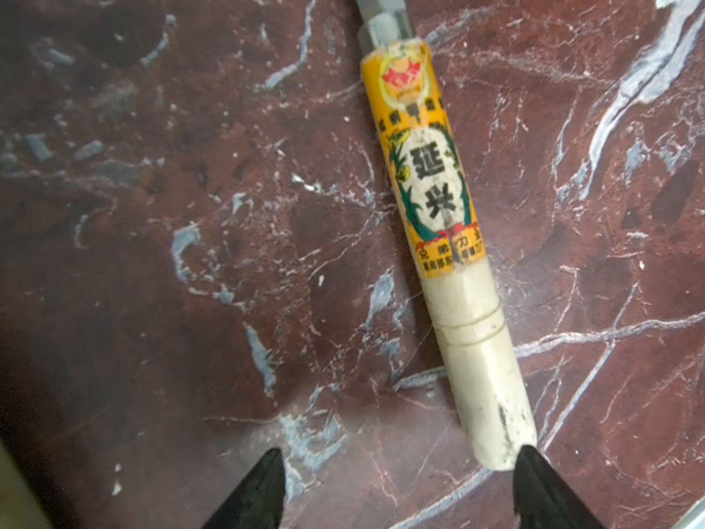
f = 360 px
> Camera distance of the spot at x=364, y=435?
0.131 metres
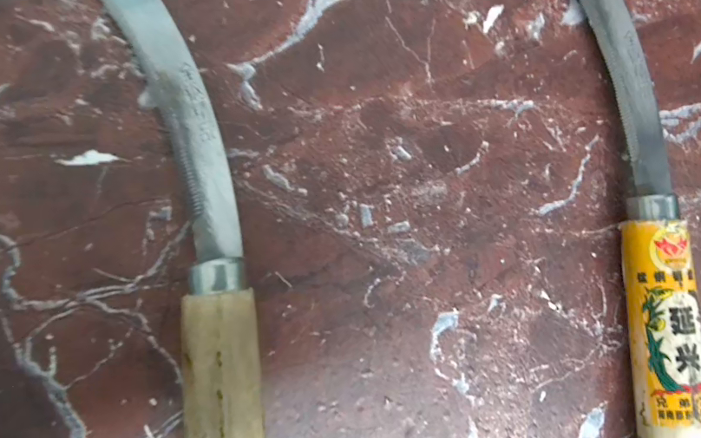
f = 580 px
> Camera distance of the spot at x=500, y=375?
0.203 metres
